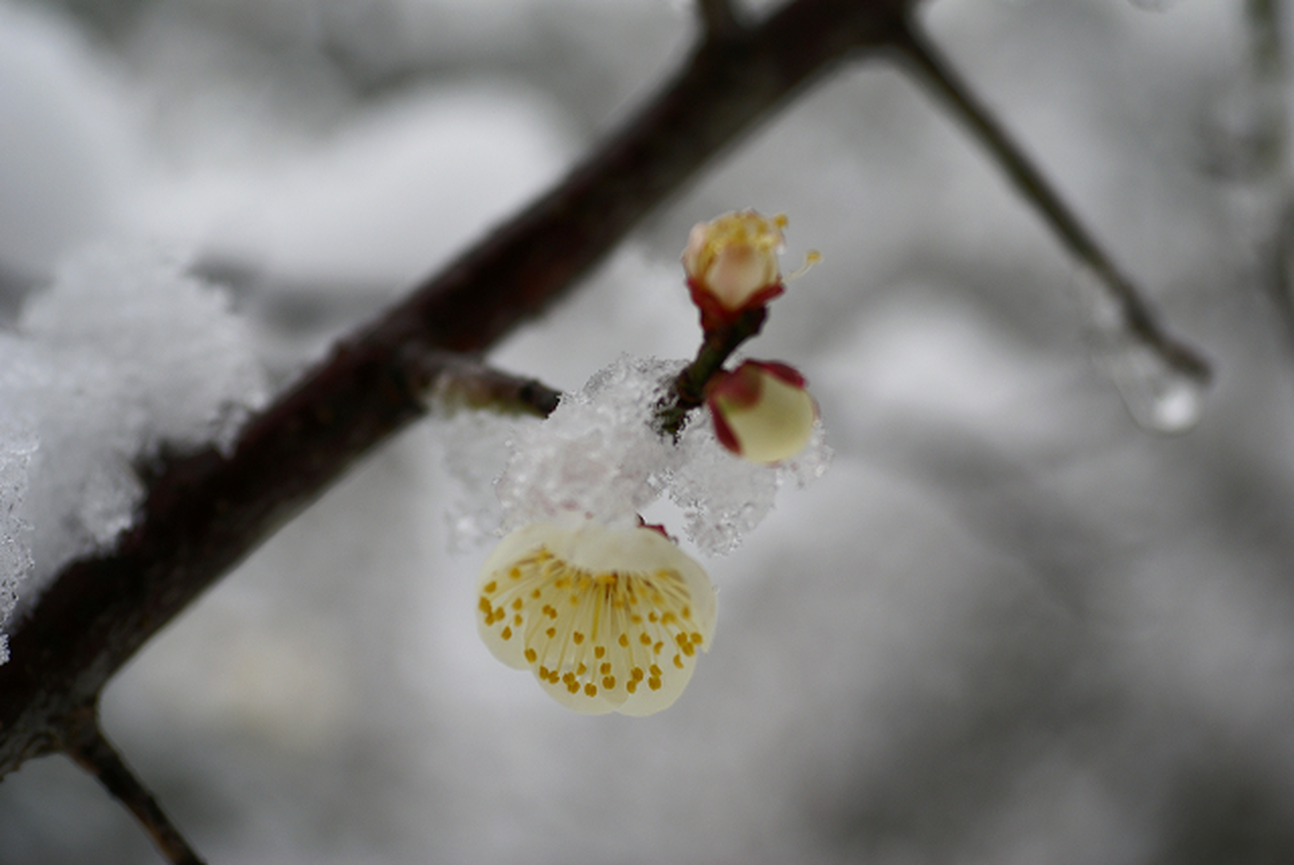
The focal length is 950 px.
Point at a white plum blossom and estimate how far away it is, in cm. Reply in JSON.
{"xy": [597, 613], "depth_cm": 10.3}
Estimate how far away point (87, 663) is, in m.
0.10
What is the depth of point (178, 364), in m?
0.12
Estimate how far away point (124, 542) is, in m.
0.10
